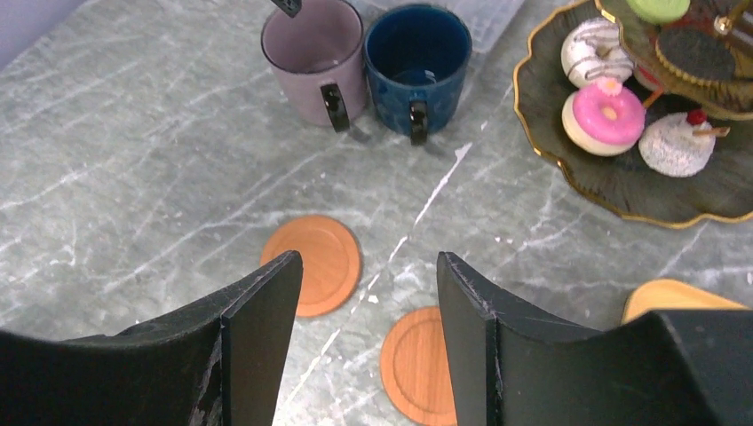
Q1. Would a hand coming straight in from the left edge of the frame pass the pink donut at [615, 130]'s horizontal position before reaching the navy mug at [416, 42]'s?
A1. no

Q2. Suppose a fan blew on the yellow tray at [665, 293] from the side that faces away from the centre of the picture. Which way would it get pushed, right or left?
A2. left

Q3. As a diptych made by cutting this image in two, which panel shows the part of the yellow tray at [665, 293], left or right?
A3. right

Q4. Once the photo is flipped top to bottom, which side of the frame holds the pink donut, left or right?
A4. right

